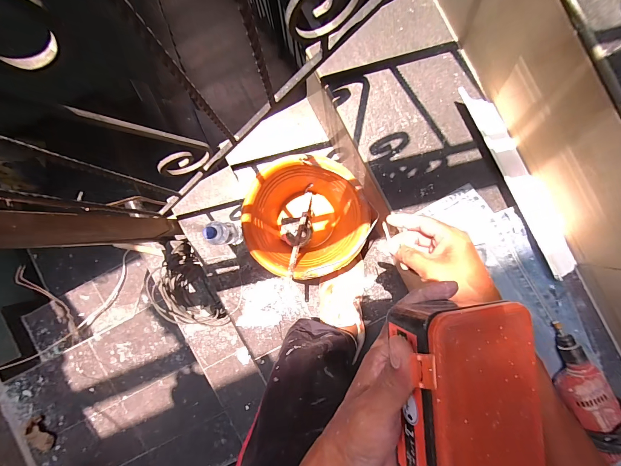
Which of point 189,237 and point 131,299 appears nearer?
point 189,237

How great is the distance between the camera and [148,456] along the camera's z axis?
1.404m

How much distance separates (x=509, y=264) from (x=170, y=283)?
43.41 inches

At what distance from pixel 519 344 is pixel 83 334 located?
2040 mm

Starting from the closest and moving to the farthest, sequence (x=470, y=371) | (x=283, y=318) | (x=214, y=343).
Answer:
1. (x=470, y=371)
2. (x=283, y=318)
3. (x=214, y=343)

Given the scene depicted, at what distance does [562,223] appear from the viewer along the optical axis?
1.783 feet

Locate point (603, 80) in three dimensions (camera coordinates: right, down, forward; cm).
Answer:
(37.2, -19.4, 37.2)

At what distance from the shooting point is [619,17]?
14.14 inches

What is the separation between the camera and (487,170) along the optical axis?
55.7cm

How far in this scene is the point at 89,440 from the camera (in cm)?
143.9

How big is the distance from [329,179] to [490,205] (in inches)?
12.82

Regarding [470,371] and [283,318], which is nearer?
[470,371]

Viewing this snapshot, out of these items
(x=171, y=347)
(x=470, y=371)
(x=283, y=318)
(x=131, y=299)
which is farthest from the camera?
(x=131, y=299)

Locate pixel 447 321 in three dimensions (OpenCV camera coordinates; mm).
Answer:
(81, 53, 174)

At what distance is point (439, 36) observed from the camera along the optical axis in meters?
0.558

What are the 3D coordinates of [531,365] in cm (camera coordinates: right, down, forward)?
(14.7, 8.8, 19.5)

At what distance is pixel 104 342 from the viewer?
140.8cm

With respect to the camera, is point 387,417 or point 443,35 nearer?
point 387,417

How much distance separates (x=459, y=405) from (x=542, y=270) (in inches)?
20.41

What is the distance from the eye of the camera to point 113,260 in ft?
6.177

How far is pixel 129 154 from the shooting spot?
1.844 m

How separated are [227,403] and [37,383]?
103.4 centimetres

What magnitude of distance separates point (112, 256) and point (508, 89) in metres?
2.148
